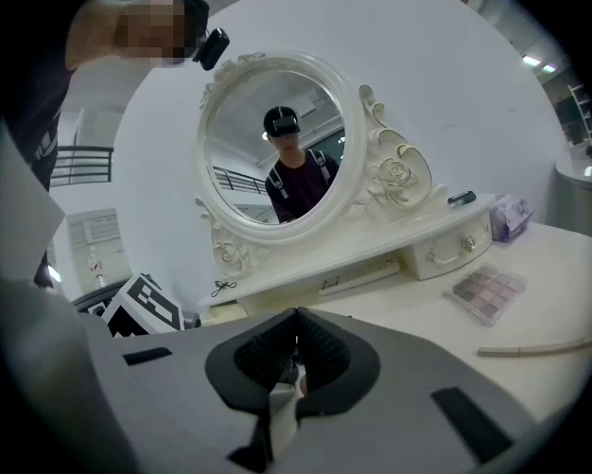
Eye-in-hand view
**Question:** Find the distance between the spot at pixel column 413, row 173 and the spot at pixel column 423, row 264. Report lengths in cm. Leave out the unit.
**Answer:** 19.6

**Question:** Please tell me the depth of the spot at pixel column 413, row 230 as seen from the camera. Report lengths in cm. Leave out the unit.
**Answer:** 18.2

**Question:** Looking at this photo, is the spot at pixel column 376, row 248 or the spot at pixel column 413, row 173 farther from where the picture was taken?
**Answer:** spot at pixel column 413, row 173

**Question:** So how far away from us is the spot at pixel column 343, row 211 in this picture in cm? Leave out the unit.
**Answer:** 31.3

**Question:** Estimate the true distance between the spot at pixel column 229, row 299 and the spot at pixel column 351, row 130. Report lengths in cm. Leave out the unit.
**Answer:** 48.8

**Question:** Which is nearer to the camera, would you say: the spot at pixel column 423, row 264 or the spot at pixel column 351, row 130?
**Answer:** spot at pixel column 423, row 264

**Question:** What's the camera's distance to the spot at pixel column 229, row 299 in cm? Leave out the unit.
**Answer:** 30.4

**Question:** The spot at pixel column 376, row 248 from the spot at pixel column 413, row 230, distance in cm? Leave out the unit.
**Answer:** 6.7

